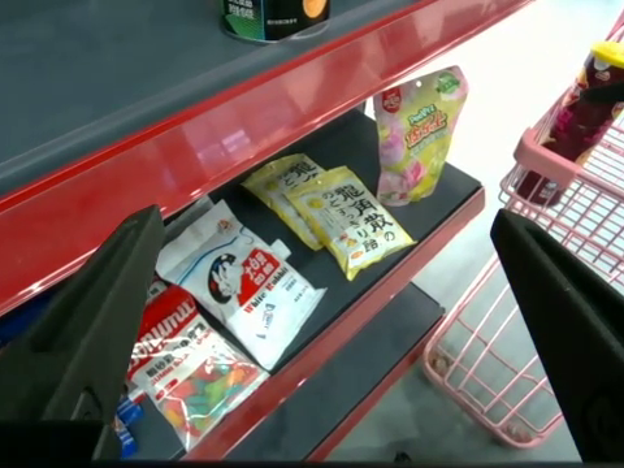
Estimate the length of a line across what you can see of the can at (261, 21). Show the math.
Real size ~ 5.8 cm
Edge pixels: (221, 21), (324, 21)
Apparent size = 324 - 221 = 103 px
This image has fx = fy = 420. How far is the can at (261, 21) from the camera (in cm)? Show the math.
Distance = focal length * real size / apparent size = 420 * 5.8 / 103 = 23.7 cm
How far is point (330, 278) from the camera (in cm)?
62.3
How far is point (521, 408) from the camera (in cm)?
91.7
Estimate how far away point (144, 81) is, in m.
0.21
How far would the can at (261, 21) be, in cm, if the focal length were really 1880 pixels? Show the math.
Distance = focal length * real size / apparent size = 1880 * 5.8 / 103 = 105.9 cm
